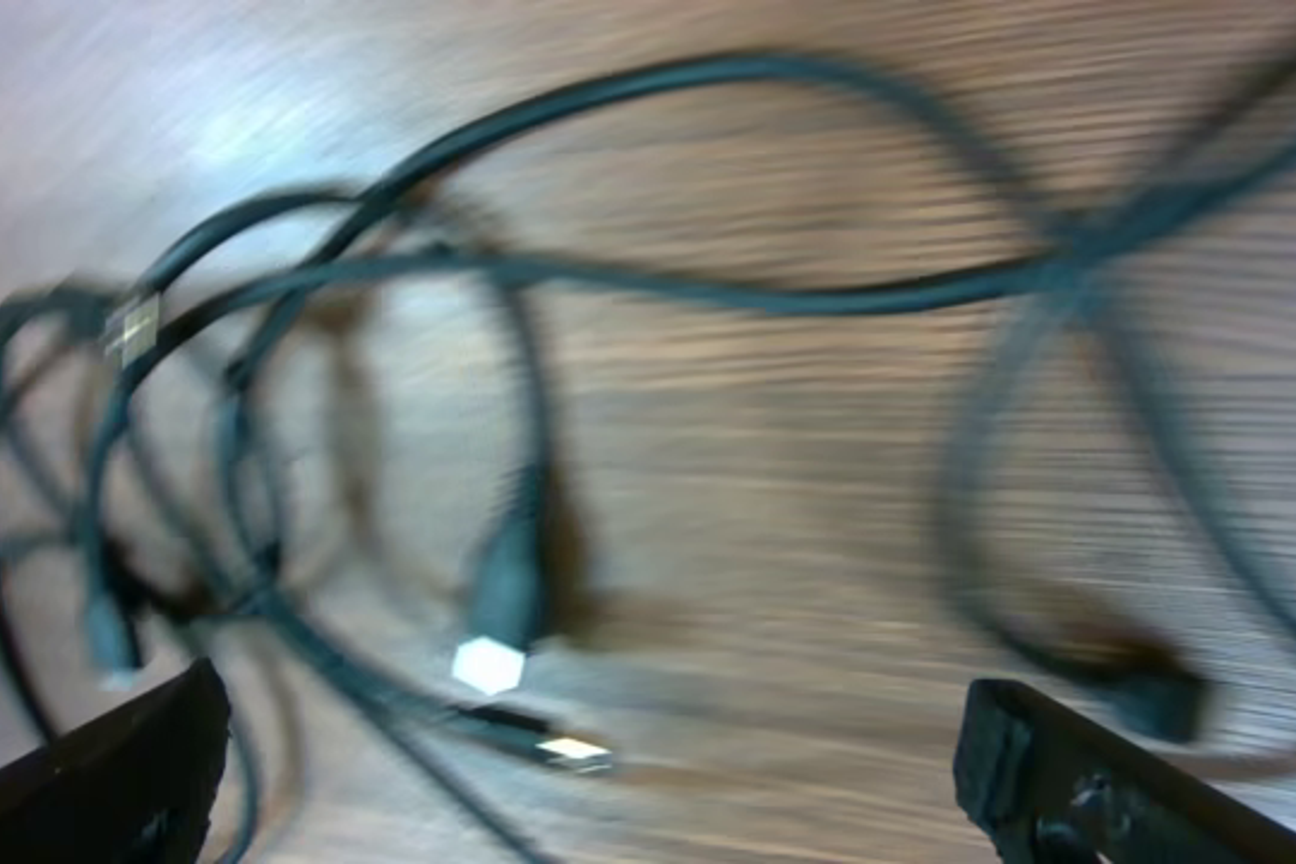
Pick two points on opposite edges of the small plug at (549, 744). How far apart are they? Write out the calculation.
Physical span: about 4.4 cm
Edges: (462, 713), (611, 766)
Apparent span = sqrt((611 - 462)^2 + (766 - 713)^2) = 158 px
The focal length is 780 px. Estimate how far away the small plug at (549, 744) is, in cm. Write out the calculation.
Distance from the camera = focal length * physical span / apparent span = 780 * 4.4 / 158 = 21.7 cm
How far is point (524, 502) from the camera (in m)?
0.194
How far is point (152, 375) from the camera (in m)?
0.221
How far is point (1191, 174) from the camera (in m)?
0.139
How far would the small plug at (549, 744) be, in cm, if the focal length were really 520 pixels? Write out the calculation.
Distance from the camera = focal length * physical span / apparent span = 520 * 4.4 / 158 = 14.5 cm
